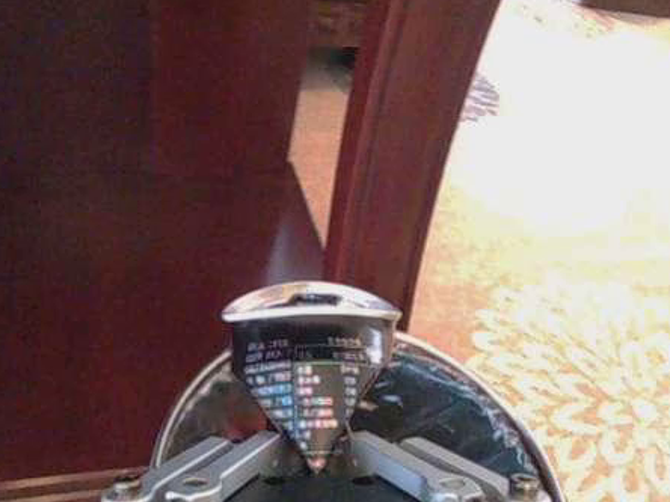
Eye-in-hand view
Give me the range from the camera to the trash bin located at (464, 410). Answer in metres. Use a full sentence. Seen from the camera, the trash bin located at (464, 410) lies at a depth of 0.363 m.
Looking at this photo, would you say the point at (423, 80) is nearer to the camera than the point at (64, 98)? yep
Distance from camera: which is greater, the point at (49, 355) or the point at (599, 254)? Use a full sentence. For the point at (49, 355) versus the point at (599, 254), the deeper object is the point at (599, 254).
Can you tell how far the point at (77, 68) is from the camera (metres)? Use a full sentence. The point at (77, 68) lies at roughly 0.634 m from the camera.
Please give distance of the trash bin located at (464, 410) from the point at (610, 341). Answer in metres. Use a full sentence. The Euclidean distance from the trash bin located at (464, 410) to the point at (610, 341) measures 0.529 m.
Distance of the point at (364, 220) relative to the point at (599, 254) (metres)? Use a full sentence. Taking depth into account, the point at (599, 254) and the point at (364, 220) are 0.656 m apart.
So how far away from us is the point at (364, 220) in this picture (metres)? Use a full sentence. The estimated depth of the point at (364, 220) from the camera is 0.419 m.
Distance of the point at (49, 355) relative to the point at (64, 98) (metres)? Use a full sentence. The direct distance between the point at (64, 98) and the point at (49, 355) works out to 0.297 m.
